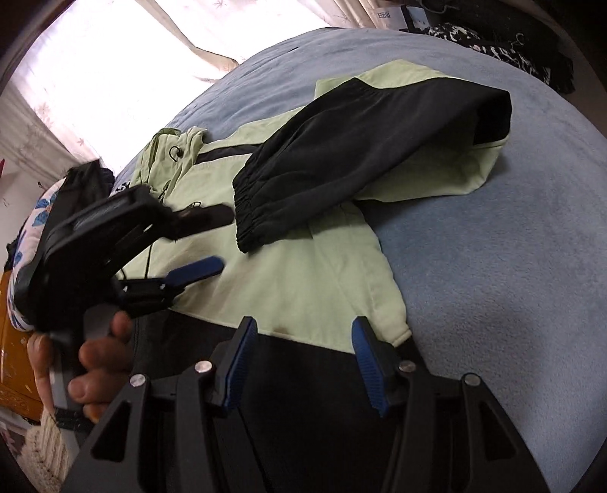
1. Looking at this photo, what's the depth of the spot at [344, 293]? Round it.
approx. 13cm
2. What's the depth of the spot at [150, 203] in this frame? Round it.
approx. 11cm
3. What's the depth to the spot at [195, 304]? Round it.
approx. 19cm
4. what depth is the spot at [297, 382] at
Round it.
approx. 11cm
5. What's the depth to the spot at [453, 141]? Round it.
approx. 13cm
